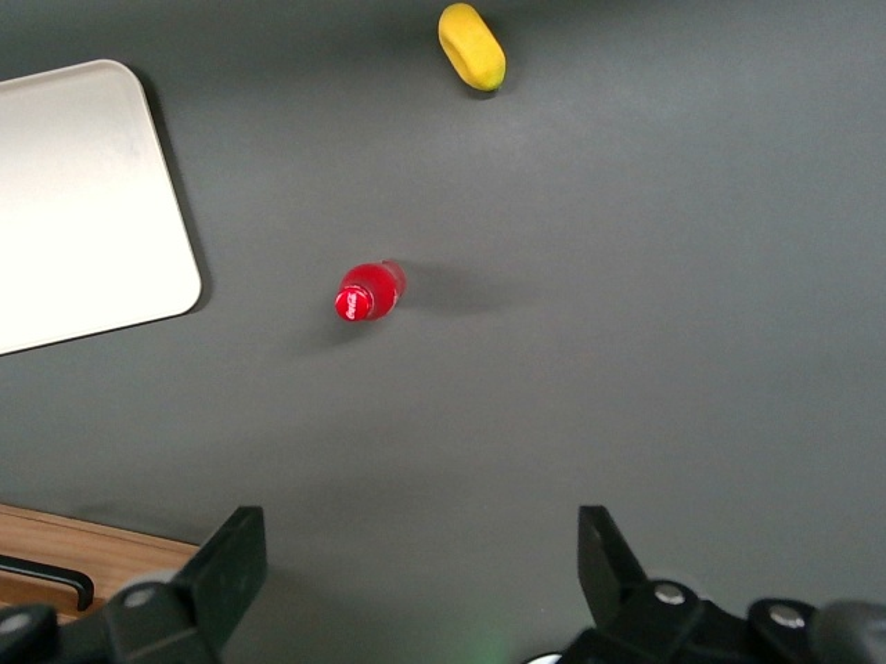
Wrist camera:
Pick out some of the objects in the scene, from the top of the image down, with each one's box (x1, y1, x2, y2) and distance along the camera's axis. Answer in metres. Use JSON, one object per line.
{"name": "yellow mango", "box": [439, 3, 505, 91], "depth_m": 0.523}
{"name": "white tray", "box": [0, 61, 201, 354], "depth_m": 0.583}
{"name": "red soda bottle", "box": [335, 260, 406, 322], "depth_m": 0.444}
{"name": "wooden drawer", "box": [0, 505, 198, 622], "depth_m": 0.597}

